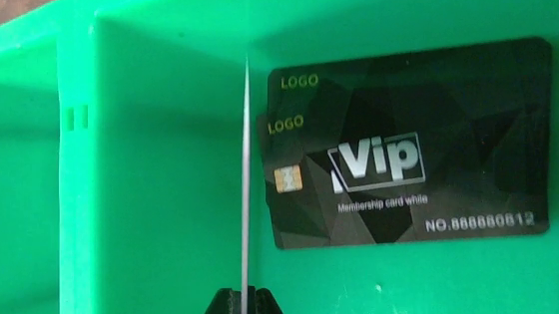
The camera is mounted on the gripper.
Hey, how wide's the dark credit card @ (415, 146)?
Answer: Looks like 0.059 meters.
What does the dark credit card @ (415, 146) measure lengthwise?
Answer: Roughly 0.089 meters at its longest.
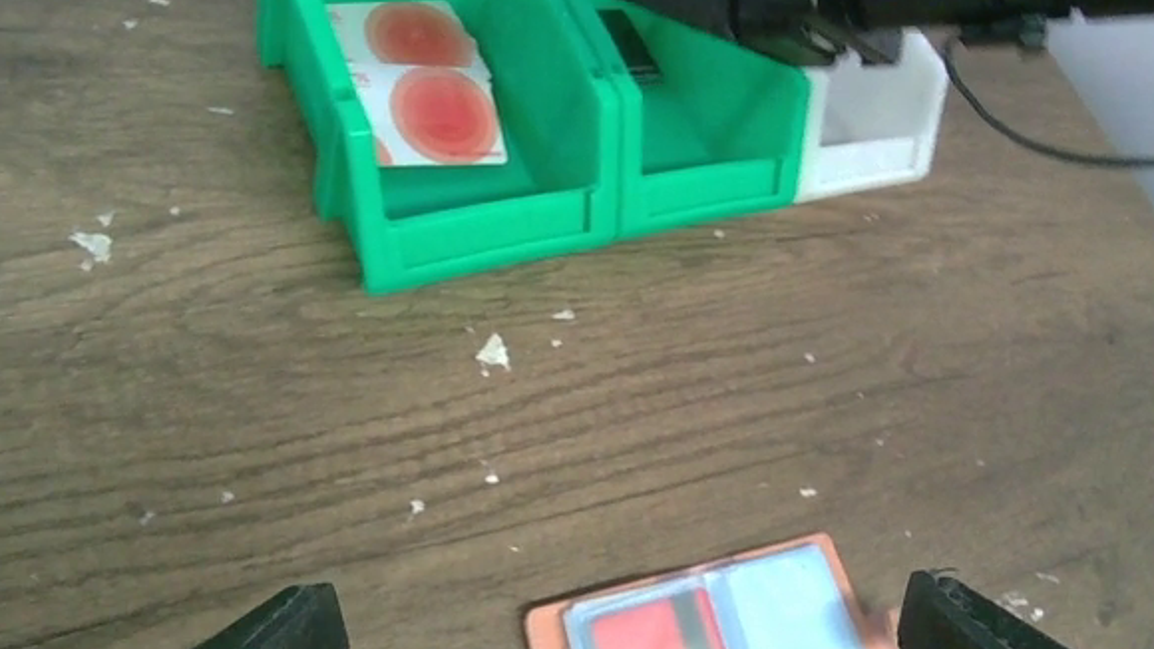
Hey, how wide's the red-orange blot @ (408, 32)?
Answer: Looks like 0.052 meters.
